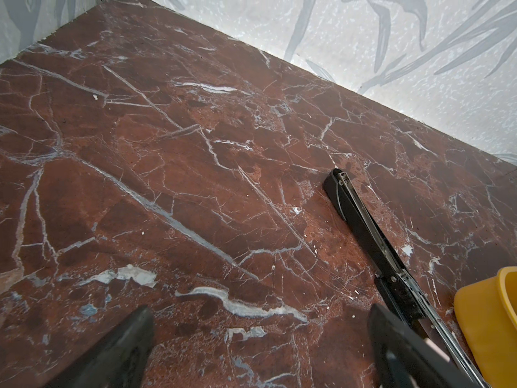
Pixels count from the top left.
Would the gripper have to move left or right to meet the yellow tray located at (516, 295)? Right
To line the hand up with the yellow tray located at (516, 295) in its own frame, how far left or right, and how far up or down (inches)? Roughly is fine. Right: 13 inches and down: 6 inches
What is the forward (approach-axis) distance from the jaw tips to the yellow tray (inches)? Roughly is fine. 5 inches
